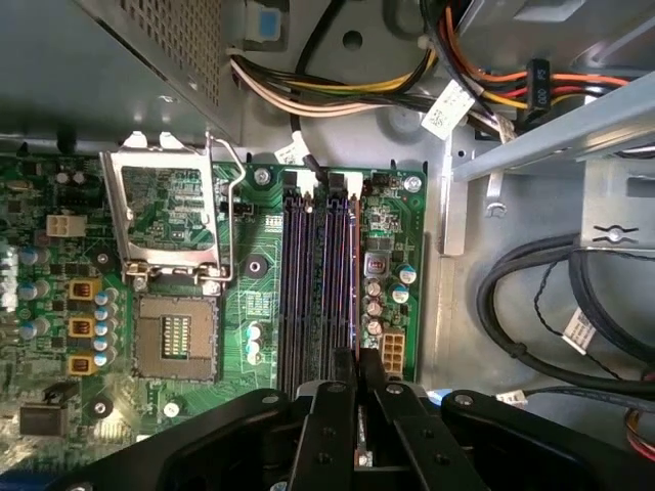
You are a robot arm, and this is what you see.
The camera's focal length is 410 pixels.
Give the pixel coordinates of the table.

not visible

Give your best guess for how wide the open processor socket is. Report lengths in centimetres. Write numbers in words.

four centimetres

